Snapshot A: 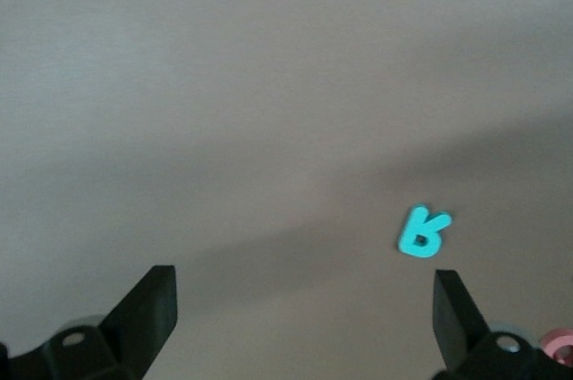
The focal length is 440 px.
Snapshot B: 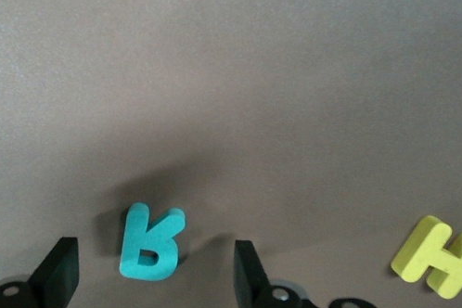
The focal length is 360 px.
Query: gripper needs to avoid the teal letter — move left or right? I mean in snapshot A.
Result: left
